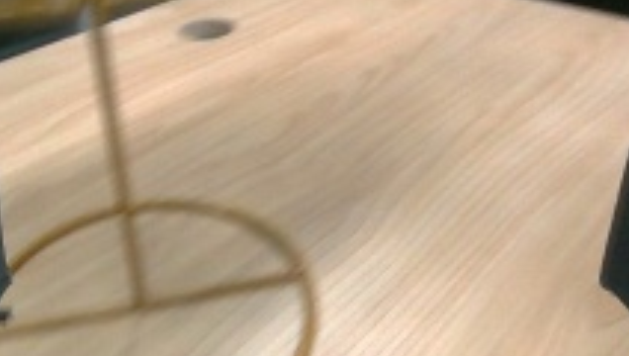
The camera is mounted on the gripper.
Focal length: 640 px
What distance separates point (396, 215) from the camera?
35.9 centimetres.
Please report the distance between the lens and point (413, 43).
54.8 centimetres.
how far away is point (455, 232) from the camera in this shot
34.8 centimetres.
